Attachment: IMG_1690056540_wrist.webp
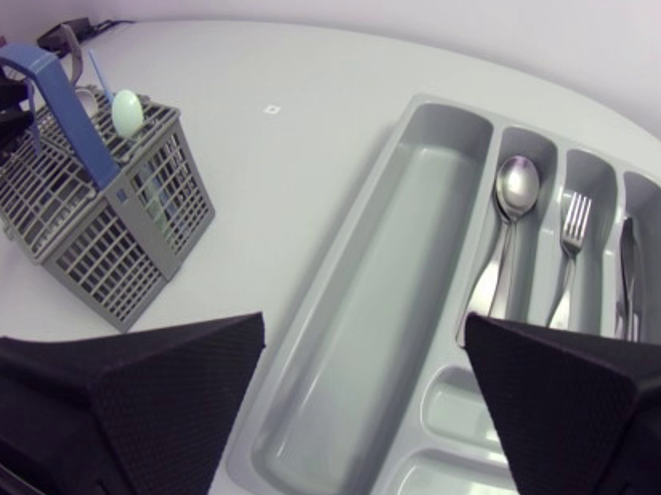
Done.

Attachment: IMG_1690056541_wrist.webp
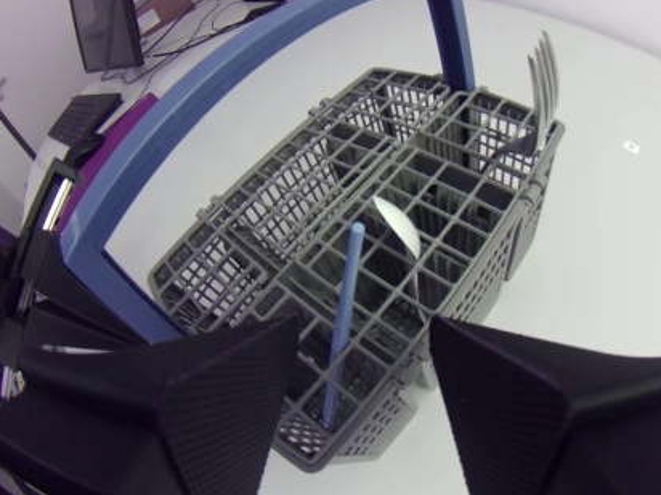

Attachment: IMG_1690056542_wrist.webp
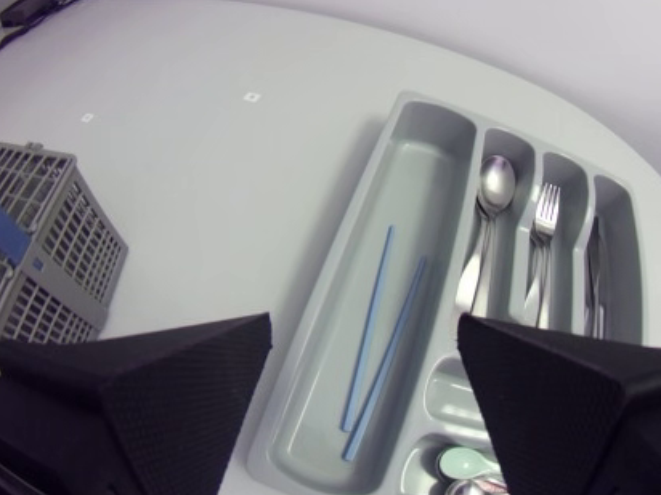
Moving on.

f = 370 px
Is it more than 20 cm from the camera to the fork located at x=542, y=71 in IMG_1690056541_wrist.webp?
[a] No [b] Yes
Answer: a
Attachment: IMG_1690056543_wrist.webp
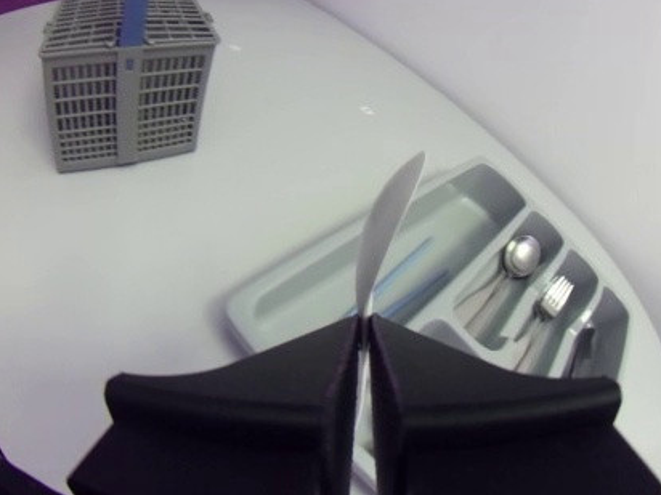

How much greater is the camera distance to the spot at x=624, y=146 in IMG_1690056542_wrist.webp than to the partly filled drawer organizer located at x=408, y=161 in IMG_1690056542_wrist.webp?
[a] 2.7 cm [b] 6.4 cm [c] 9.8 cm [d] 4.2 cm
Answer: b
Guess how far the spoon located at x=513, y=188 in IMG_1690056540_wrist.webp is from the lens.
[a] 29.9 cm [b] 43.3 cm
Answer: a
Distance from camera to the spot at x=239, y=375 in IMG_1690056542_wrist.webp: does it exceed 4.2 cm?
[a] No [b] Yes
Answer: b
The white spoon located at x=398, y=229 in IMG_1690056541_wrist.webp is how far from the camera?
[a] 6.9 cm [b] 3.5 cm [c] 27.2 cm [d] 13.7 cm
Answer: d
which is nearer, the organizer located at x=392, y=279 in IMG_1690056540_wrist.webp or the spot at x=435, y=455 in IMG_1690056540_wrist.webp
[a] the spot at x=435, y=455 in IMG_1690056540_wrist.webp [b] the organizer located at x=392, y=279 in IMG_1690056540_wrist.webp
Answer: a
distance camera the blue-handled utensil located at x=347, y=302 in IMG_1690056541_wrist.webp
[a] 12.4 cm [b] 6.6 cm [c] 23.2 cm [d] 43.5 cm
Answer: a
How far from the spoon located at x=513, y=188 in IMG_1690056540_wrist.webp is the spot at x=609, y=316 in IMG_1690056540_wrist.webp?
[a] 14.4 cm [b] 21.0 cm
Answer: a
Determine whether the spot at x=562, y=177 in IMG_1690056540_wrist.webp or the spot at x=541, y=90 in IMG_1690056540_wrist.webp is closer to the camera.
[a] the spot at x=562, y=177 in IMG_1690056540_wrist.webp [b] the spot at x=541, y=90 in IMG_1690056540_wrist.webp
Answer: a
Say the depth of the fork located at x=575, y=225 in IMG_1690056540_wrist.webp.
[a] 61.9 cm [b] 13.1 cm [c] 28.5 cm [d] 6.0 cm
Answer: c
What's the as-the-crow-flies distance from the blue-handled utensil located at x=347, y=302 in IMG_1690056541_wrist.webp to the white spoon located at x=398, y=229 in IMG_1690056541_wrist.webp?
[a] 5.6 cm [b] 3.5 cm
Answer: b
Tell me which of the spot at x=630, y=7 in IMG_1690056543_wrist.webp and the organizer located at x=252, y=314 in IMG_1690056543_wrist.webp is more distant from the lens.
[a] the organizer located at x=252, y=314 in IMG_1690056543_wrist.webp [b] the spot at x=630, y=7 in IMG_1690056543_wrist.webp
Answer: b
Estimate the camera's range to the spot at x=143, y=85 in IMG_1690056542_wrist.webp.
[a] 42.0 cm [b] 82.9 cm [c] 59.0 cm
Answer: a
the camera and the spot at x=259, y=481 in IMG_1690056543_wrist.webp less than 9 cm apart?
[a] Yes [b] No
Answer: a
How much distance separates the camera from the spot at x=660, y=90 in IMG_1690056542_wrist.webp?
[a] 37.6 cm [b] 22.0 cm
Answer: a
